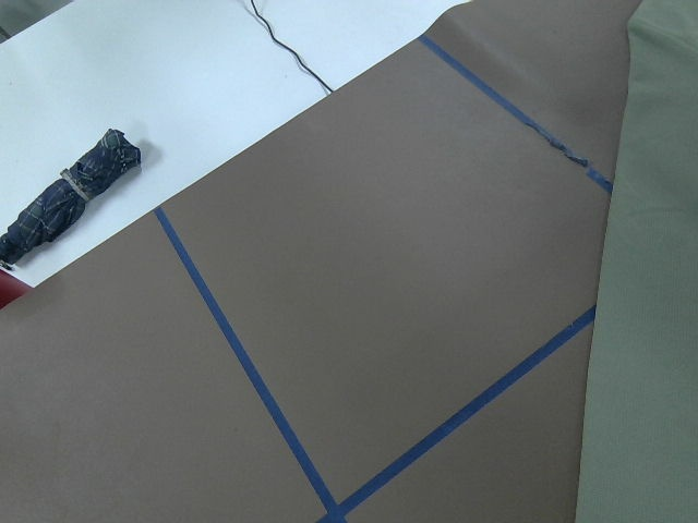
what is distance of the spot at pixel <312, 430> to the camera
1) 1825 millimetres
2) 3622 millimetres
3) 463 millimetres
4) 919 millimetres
3
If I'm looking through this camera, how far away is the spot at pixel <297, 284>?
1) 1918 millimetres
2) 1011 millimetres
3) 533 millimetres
3
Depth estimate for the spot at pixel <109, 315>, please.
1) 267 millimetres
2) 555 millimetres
2
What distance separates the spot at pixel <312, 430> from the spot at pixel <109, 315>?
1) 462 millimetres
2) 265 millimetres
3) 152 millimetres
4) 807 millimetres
2
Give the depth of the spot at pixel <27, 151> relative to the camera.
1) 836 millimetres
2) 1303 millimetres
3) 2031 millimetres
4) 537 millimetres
1
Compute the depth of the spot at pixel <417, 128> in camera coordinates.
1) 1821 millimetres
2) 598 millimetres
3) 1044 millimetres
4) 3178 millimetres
2
